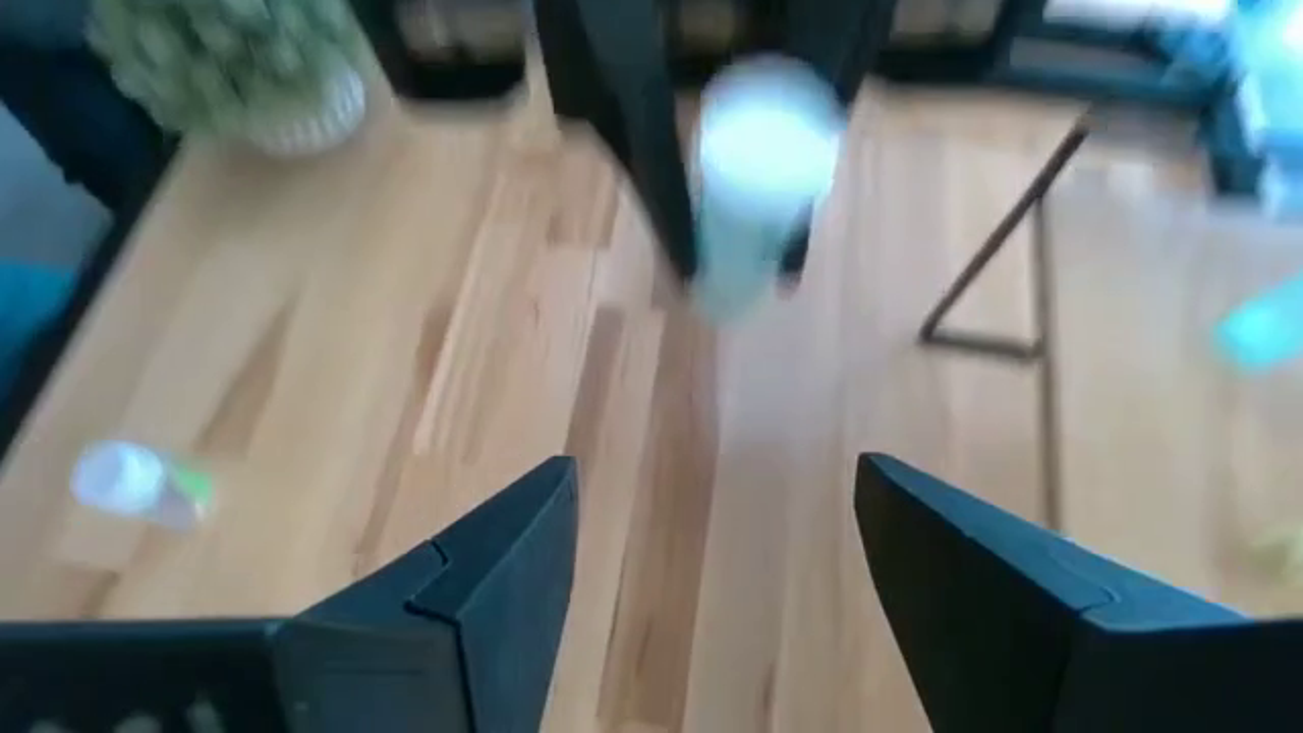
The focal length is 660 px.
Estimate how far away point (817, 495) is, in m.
0.373
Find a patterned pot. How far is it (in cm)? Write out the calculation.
Position in the image: (296, 135)
Endpoints: (263, 150), (363, 94)
Size in the image = √((363 − 263)² + (150 − 94)²) = 115 px
Actual size ≈ 7.5 cm
Depth = focal length × actual size / size in the image = 660 × 7.5 / 115 = 43.0 cm
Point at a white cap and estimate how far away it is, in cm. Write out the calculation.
Position in the image: (119, 475)
Endpoints: (119, 442), (119, 514)
Size in the image = 514 − 442 = 72 px
Actual size ≈ 3.4 cm
Depth = focal length × actual size / size in the image = 660 × 3.4 / 72 = 31.2 cm
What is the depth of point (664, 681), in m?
0.336
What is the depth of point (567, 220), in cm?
44.5
